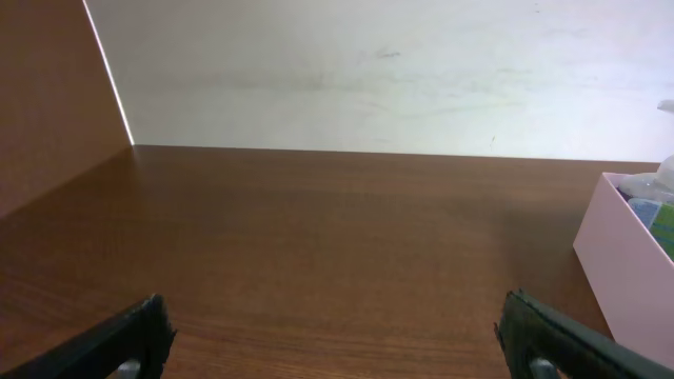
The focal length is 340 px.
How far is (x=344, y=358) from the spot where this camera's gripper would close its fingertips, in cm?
20.2

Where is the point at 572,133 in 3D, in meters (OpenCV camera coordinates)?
(0.386, -0.094, 0.557)

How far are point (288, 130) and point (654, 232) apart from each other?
1.738ft

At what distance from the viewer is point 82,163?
60.7 centimetres

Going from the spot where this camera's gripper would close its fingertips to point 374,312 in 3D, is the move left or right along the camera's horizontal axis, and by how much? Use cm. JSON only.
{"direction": "right", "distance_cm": 3.4}

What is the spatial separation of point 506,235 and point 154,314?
15.63 inches

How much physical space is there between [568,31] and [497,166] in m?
0.216

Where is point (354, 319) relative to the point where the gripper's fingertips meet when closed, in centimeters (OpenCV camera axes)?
(1.6, 8.1, 20.8)

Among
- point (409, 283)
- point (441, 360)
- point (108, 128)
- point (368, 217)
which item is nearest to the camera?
point (441, 360)

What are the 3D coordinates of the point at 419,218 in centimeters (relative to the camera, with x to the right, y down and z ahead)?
(10.5, 3.6, 43.6)

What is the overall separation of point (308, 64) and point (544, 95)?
0.385 meters

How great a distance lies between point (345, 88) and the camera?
587 mm

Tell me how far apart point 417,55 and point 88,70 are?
1.894 ft

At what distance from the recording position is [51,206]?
0.504m

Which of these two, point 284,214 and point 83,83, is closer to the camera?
point 284,214

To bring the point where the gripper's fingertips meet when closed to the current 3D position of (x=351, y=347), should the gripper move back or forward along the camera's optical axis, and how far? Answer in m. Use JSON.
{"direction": "forward", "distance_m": 0.183}

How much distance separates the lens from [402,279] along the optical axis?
34.4cm

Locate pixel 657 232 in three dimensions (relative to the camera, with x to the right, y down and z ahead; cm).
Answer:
(26.9, 3.5, 28.4)

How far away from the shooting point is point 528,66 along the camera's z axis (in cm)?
52.0

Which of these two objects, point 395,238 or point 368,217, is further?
point 368,217

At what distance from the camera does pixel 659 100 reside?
51.2 centimetres

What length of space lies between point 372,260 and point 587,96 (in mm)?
444

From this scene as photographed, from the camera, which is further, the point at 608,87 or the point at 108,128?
the point at 108,128

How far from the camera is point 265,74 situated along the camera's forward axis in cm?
59.8

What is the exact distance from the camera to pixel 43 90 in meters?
0.533

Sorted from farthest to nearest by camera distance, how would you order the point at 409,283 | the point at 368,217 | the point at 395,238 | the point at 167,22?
the point at 167,22
the point at 368,217
the point at 395,238
the point at 409,283

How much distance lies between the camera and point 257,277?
35.5 centimetres
